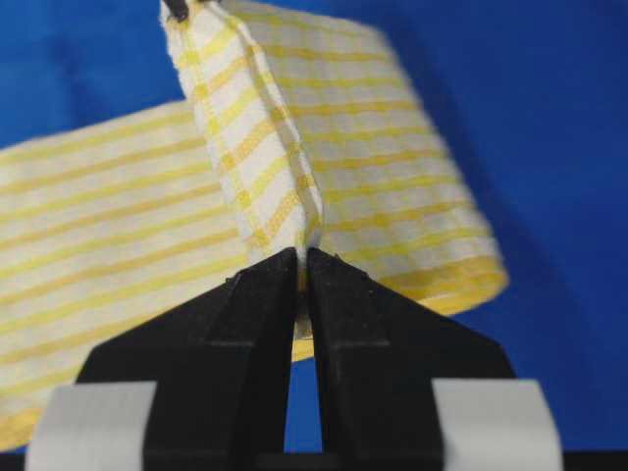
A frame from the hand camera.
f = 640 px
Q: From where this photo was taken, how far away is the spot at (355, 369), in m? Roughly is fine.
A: Roughly 0.08 m
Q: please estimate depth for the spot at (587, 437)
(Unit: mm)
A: Roughly 234 mm
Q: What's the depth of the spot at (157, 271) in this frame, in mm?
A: Roughly 276 mm
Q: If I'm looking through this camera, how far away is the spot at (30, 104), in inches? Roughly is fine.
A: Roughly 13 in
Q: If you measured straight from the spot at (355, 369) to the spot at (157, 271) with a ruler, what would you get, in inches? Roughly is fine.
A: Roughly 8 in
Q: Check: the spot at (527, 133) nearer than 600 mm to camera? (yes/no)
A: Yes
